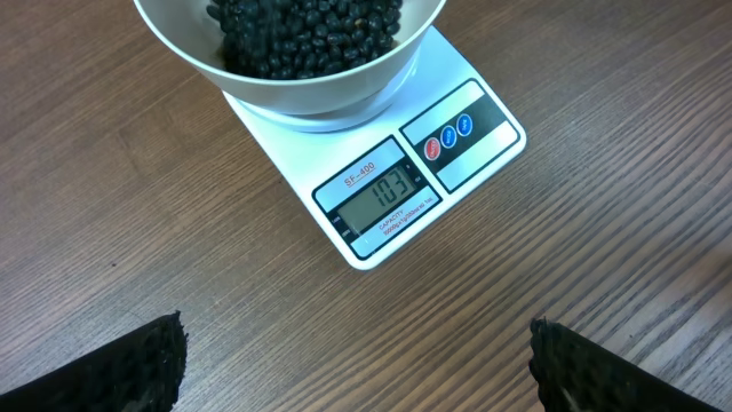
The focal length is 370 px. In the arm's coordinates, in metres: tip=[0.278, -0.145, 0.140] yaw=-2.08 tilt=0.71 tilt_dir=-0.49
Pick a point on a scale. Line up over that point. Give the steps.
Scale: pixel (458, 155)
Spot straight below the gripper: (368, 318)
Gap right in the image ≈ 0.058 m
Gap up in the image ≈ 0.107 m
Image right, in the arm's axes = (cos(yaw), sin(yaw)) = (cos(-2.08), sin(-2.08)) = (-0.487, -0.873)
Image up, in the arm's axes = (-sin(yaw), cos(yaw)) = (0.873, -0.487)
Move = gap right × image right + gap up × image up = 0.058 × (-0.487, -0.873) + 0.107 × (0.873, -0.487) = (0.065, -0.103) m
New position = tip + move = (0.278, -0.145) + (0.065, -0.103) = (0.343, -0.248) m
Distance to move = √(0.065² + (-0.103)²) = 0.122 m
Lined up already (within 0.02 m)? 0.122 ≥ 0.02, so no
